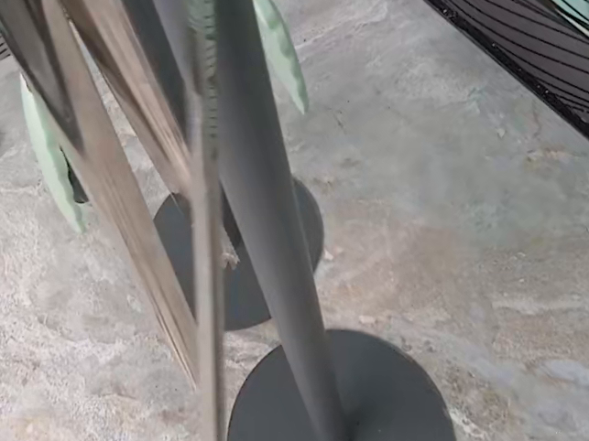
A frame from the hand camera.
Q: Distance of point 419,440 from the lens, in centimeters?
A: 41.3 cm
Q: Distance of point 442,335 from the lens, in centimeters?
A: 44.6 cm
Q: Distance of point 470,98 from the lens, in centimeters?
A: 54.2 cm
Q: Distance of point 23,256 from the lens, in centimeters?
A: 50.0 cm
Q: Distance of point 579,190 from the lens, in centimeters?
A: 49.2 cm
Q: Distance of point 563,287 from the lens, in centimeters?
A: 45.7 cm
